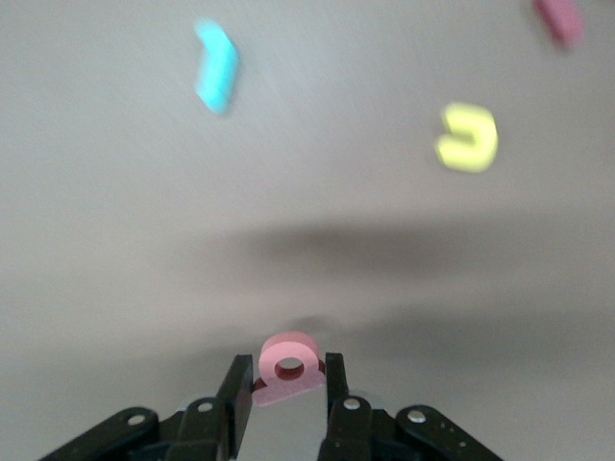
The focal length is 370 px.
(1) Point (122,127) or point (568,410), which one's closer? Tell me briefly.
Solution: Point (122,127) is in front.
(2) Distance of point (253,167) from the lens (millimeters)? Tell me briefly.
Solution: Roughly 183 mm.
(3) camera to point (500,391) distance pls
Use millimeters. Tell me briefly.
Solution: The camera is 207 mm from point (500,391).
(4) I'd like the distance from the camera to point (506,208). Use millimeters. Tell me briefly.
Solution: I'd estimate 184 mm.
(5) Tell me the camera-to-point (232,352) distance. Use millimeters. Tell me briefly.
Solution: Looks like 204 mm.
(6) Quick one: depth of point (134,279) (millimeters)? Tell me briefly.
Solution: Its depth is about 196 mm.
